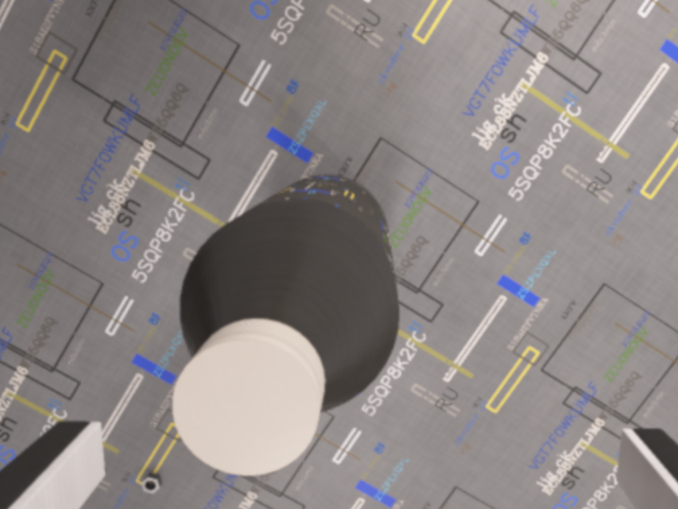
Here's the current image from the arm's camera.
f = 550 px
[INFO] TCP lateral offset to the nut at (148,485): Left 5.3in.
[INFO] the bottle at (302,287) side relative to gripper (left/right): Left.
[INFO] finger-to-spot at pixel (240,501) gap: 10.5in.
